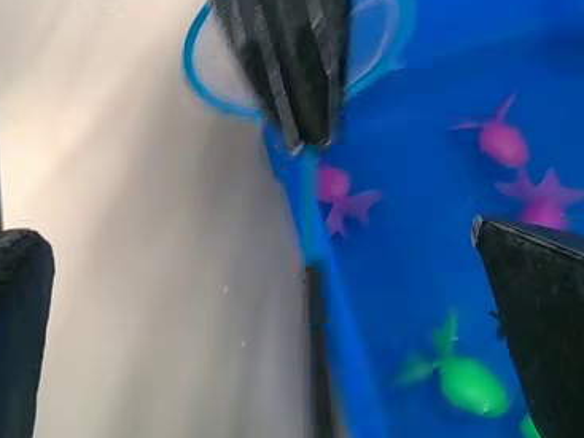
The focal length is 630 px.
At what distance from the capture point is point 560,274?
8.0 cm

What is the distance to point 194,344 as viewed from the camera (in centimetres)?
28.5

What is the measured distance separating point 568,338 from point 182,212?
0.855 feet

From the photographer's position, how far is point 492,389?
22.6cm

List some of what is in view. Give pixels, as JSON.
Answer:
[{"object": "net", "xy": [311, 209]}]

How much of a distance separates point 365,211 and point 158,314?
108mm

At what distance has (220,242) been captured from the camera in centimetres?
30.9

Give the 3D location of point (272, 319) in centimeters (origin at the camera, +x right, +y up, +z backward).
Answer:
(-0.9, -4.5, -28.4)

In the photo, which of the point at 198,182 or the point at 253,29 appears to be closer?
the point at 253,29

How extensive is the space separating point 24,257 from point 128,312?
0.224 meters

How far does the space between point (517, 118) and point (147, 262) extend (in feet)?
0.631

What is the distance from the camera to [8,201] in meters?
0.347

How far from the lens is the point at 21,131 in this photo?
377mm

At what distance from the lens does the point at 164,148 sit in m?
0.351

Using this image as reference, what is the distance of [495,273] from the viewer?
0.328 feet

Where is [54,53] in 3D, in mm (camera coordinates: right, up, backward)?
(-164, 115, -415)

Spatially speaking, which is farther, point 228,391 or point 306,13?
point 228,391

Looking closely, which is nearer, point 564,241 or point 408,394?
point 564,241
